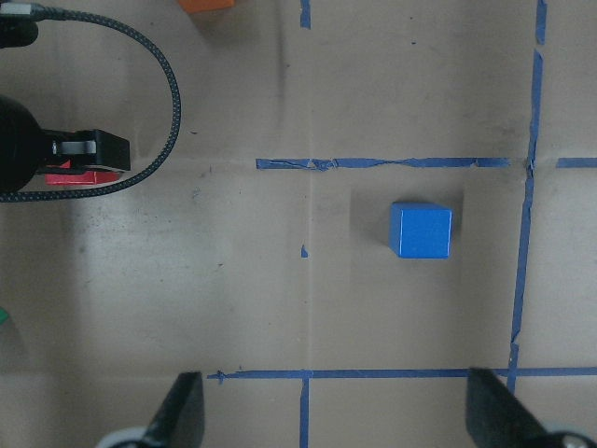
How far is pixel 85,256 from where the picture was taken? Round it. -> 47 centimeters
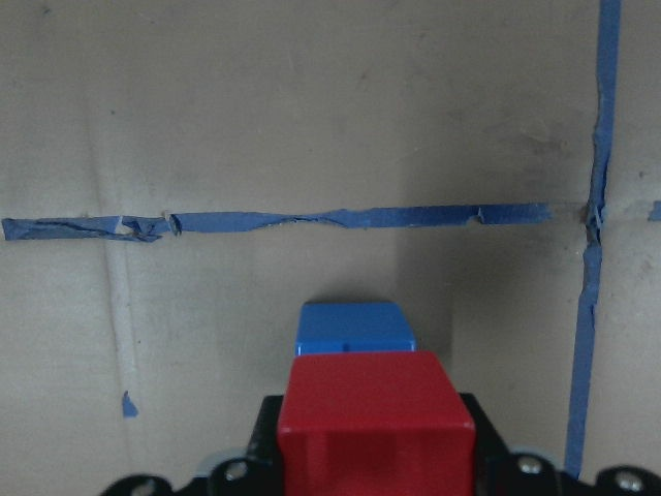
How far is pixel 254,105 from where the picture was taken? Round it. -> 22 centimeters
